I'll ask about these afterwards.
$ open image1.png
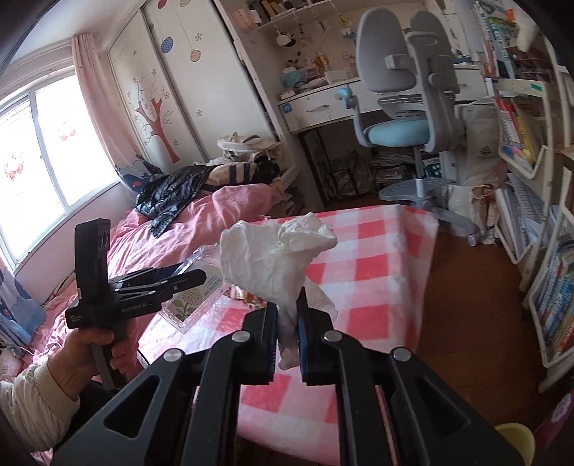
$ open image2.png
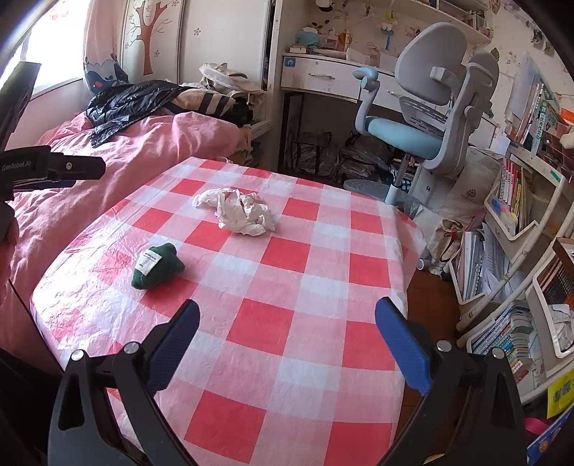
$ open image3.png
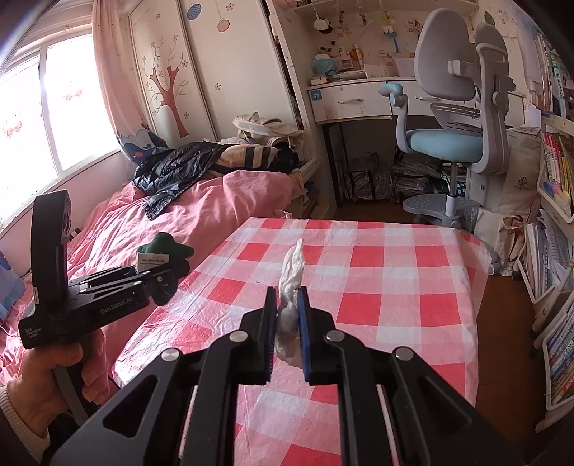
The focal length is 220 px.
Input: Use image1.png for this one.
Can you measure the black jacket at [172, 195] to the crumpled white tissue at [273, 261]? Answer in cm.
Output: Approx. 104.4 centimeters.
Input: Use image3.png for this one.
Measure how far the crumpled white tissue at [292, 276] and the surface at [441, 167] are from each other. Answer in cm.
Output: Approx. 150.5 centimeters.
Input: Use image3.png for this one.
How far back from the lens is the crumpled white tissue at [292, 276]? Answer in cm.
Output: Approx. 12.6 centimeters.
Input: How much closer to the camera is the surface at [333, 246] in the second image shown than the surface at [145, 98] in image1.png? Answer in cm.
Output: 91.7 centimeters.
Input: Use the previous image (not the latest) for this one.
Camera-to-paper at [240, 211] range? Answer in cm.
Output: Approx. 30.6 centimeters.
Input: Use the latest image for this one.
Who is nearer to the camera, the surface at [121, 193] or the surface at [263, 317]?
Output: The surface at [263, 317].
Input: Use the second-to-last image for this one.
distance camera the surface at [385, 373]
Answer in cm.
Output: Approx. 17.0 centimeters.
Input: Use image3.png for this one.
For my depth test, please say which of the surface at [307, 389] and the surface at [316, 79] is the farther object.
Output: The surface at [316, 79].
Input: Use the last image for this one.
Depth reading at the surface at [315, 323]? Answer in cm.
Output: Approx. 8.9 centimeters.
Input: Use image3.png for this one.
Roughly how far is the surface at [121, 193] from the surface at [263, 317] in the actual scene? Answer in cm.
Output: Approx. 144.7 centimeters.
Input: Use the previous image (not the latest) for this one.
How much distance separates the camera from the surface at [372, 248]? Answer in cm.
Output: Approx. 30.8 centimeters.
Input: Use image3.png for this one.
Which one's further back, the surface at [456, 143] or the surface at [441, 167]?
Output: The surface at [441, 167].
